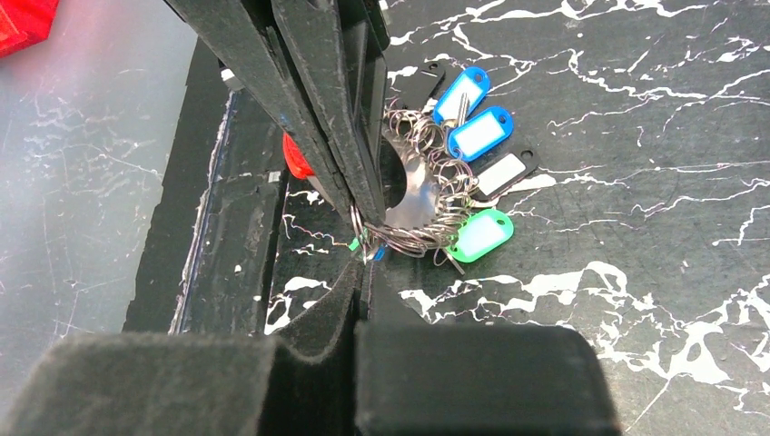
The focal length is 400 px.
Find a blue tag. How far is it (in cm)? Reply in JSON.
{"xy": [488, 129], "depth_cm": 24.1}
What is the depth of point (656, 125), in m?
0.224
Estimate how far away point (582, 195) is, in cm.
22.5
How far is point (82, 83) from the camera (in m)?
0.442
